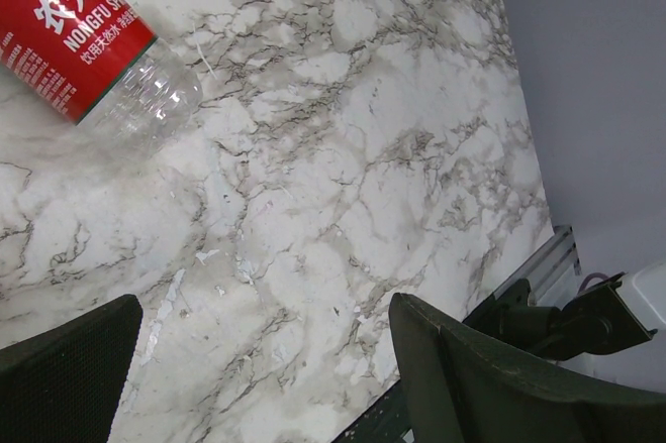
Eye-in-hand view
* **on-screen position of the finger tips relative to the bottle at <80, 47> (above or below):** below
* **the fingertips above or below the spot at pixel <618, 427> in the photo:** above
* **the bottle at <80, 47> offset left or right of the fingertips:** 81 millimeters left
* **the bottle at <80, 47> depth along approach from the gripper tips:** 107 millimeters
